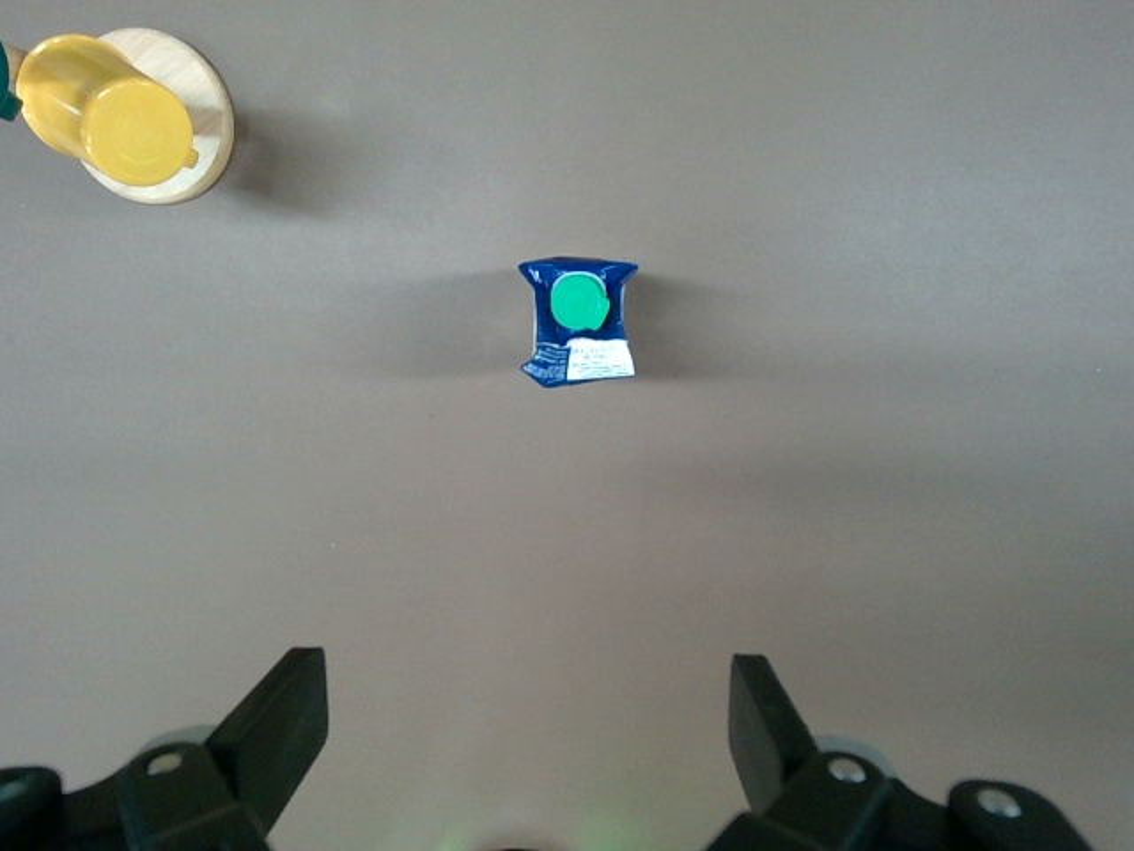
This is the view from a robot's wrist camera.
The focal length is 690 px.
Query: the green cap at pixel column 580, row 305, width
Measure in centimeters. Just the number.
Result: 3.2
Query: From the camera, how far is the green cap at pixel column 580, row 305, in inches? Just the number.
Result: 15.2
